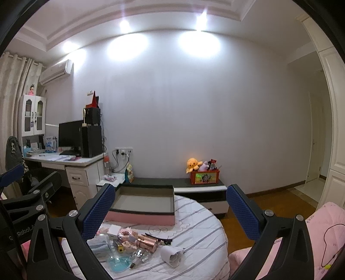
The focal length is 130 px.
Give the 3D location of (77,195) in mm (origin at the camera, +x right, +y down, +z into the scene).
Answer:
(-1020, 537, 1147)

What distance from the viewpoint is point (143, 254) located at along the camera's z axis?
267 millimetres

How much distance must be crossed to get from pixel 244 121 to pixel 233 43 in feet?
4.096

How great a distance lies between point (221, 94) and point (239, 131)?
53.1cm

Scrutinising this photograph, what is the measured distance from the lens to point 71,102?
5.032 feet

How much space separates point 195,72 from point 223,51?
617 mm

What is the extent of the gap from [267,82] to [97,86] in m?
2.530

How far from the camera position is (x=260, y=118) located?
5.012 feet

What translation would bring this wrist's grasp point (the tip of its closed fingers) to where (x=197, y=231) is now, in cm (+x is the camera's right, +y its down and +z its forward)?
(8.9, 23.6, 23.5)

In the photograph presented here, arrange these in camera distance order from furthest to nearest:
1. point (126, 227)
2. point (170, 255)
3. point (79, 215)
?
point (126, 227) > point (170, 255) > point (79, 215)

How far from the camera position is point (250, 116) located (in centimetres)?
153.0

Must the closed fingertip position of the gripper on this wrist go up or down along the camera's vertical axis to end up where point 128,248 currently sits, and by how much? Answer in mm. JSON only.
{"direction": "down", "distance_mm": 234}

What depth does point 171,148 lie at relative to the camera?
159.7 cm

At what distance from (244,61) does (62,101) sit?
114.53 inches

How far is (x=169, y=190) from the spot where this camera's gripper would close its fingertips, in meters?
0.518

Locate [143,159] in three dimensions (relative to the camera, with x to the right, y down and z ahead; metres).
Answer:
(-0.329, 0.144, 1.617)

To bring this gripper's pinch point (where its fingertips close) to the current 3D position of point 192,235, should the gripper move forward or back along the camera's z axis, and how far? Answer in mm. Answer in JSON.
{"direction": "forward", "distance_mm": 220}

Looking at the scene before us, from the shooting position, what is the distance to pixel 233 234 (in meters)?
1.012

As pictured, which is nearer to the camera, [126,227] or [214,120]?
[126,227]

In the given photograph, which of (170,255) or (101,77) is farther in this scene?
(101,77)

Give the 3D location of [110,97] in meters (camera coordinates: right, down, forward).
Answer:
(-0.769, -0.653, 1.525)

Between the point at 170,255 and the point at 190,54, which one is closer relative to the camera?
the point at 170,255

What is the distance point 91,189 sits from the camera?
1179 millimetres

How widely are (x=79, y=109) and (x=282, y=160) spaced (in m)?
3.233

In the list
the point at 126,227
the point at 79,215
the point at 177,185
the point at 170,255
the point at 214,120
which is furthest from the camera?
the point at 214,120

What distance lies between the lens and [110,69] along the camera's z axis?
147.4 centimetres

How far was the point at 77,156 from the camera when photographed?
4.300 feet
